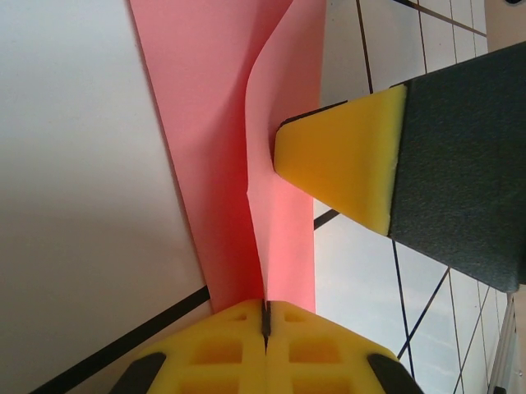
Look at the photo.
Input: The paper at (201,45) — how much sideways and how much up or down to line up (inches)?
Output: left: 0.7 inches, up: 2.8 inches
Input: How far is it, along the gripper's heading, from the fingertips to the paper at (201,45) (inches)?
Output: around 1.1 inches
